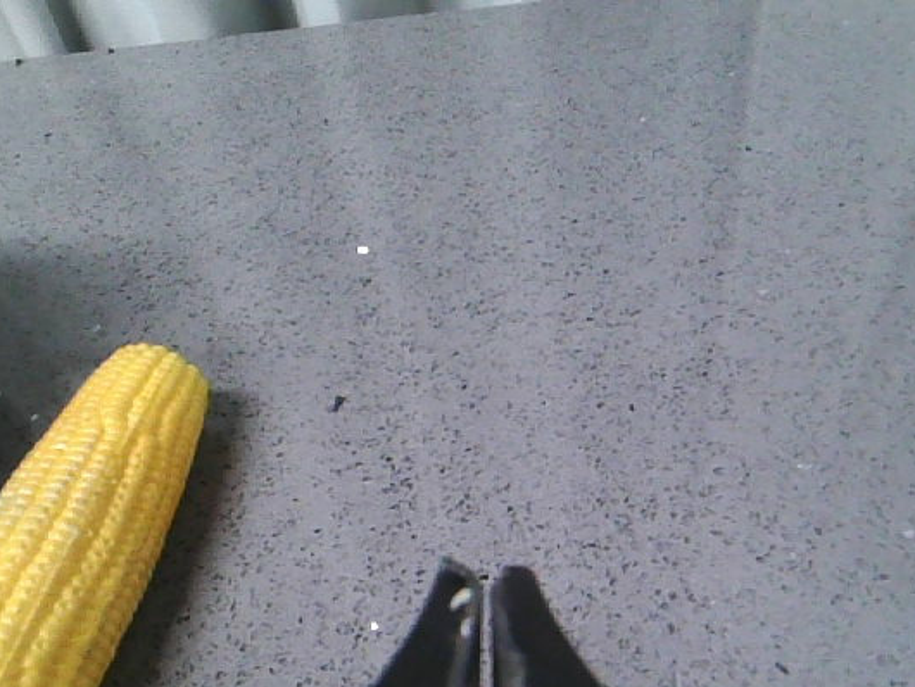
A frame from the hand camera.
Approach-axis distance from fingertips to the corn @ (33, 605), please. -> About 9.4 cm
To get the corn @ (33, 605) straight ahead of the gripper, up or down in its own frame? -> Down
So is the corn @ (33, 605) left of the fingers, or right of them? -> Left
